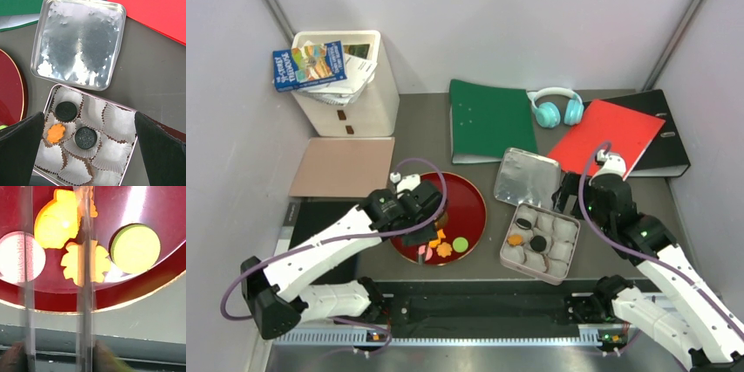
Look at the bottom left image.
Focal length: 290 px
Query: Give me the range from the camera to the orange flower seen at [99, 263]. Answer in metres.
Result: Roughly 0.253 m from the viewpoint.
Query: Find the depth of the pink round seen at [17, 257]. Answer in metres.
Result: Its depth is about 0.250 m.
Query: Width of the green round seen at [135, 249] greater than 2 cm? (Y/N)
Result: Y
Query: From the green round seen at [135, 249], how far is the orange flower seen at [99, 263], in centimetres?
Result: About 3.5 cm, straight-line.
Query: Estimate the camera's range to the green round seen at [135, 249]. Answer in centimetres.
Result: About 25.5 cm from the camera.
